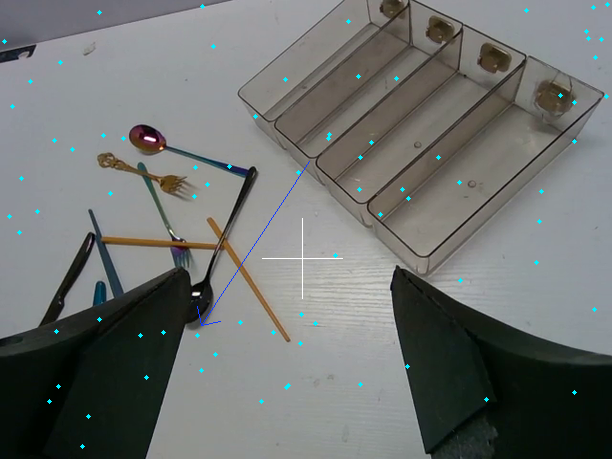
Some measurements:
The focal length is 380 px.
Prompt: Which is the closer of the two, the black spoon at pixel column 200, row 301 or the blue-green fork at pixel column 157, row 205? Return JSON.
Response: {"value": "black spoon"}

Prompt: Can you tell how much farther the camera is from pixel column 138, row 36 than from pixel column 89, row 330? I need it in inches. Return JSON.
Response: {"value_in": 23.1}

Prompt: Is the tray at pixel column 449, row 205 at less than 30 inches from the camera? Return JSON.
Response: {"value": true}

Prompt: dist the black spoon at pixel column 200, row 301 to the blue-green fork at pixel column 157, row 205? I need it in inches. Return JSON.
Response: {"value_in": 6.6}

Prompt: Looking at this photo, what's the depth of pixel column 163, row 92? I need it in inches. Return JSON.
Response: {"value_in": 23.5}

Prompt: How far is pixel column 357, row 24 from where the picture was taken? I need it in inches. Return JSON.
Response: {"value_in": 20.5}

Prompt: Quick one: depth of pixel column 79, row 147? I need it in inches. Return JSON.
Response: {"value_in": 23.8}

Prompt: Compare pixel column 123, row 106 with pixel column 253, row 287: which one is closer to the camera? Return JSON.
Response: {"value": "pixel column 253, row 287"}

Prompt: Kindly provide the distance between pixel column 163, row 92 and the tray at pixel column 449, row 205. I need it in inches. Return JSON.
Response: {"value_in": 18.7}

